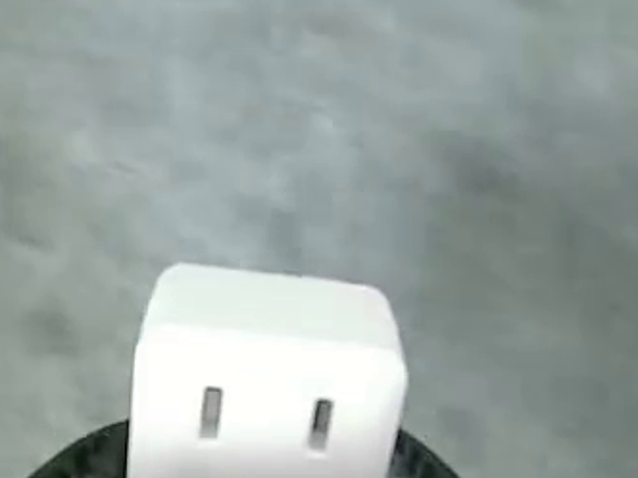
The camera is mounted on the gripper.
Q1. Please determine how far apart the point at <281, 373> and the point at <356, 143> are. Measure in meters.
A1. 0.110 meters or so.

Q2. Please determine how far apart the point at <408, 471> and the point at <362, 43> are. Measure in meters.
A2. 0.114 meters or so.

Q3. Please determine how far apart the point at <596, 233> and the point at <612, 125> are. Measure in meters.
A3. 0.027 meters or so.

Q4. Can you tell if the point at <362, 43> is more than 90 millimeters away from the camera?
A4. Yes.

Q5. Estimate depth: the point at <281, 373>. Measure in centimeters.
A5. Roughly 10.8 centimeters.

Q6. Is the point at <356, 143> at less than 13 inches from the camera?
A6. Yes.

